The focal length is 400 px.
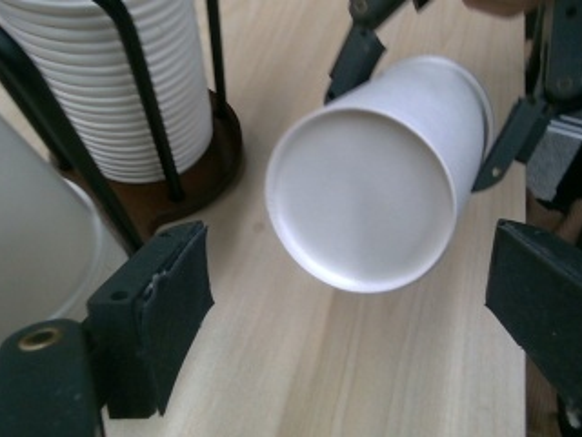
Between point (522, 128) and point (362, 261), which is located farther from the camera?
point (522, 128)

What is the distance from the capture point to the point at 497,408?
177 mm

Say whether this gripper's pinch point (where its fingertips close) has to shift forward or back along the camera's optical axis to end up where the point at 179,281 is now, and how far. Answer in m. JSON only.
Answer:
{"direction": "back", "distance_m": 0.032}

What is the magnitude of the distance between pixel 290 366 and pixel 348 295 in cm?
4.6

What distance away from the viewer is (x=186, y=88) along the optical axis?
7.35 inches

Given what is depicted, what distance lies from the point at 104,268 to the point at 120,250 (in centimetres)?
2.2

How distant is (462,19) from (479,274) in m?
0.25

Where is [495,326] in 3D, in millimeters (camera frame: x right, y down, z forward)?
(105, 56, 197)

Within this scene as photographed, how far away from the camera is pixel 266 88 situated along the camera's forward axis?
279 millimetres

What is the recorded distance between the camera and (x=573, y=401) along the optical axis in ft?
0.22

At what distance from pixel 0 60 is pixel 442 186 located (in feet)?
0.38

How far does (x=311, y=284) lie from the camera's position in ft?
0.67

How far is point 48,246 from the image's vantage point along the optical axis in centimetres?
12.6

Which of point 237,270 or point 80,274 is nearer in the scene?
point 80,274

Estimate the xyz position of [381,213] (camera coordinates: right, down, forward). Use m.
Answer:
(0.026, -0.001, 0.112)

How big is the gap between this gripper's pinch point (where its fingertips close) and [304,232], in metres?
0.01

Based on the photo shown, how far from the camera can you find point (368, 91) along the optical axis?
0.11 m

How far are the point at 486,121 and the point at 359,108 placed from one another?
8.5cm

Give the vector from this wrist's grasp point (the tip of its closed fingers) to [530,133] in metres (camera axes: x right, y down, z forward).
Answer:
(0.072, -0.038, 0.026)

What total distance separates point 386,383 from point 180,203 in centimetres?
13.7

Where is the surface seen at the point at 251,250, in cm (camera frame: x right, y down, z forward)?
(-2.1, 1.7, 21.3)

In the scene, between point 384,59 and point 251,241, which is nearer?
point 251,241

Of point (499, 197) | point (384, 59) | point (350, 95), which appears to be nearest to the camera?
point (350, 95)

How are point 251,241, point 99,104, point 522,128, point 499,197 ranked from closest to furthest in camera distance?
point 522,128, point 99,104, point 251,241, point 499,197

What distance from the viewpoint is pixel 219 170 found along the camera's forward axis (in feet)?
0.74

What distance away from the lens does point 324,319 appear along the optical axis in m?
0.20

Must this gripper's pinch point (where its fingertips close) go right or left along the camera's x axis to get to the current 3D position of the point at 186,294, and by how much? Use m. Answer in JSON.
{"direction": "left", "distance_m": 0.037}
